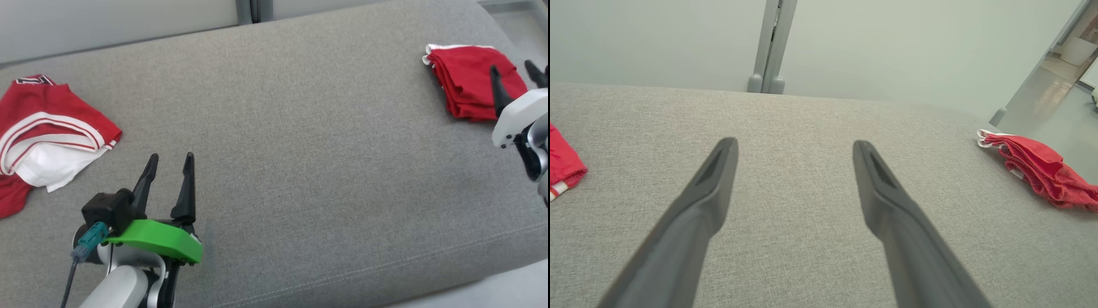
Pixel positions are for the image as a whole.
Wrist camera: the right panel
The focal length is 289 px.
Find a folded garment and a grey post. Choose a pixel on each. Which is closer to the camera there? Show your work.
Folded garment: pixel (1046, 172), depth ≈ 39.7 cm
Grey post: pixel (777, 6), depth ≈ 72.2 cm
Comparison: 39.7 < 72.2
Closer to the camera: folded garment
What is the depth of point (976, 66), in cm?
100.4
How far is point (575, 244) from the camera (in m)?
0.204
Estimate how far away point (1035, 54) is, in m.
1.037
